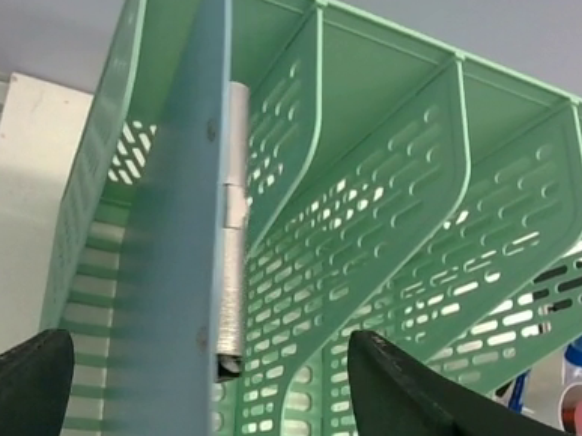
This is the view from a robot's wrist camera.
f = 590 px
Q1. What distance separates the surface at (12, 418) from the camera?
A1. Around 4.0 inches

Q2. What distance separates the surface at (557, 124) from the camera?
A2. Around 13.5 inches

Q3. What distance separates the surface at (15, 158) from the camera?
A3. Around 18.0 inches

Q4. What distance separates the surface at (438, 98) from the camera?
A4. Around 12.3 inches

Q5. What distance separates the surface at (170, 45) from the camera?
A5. Around 11.5 inches

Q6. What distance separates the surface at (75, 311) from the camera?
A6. Around 16.8 inches

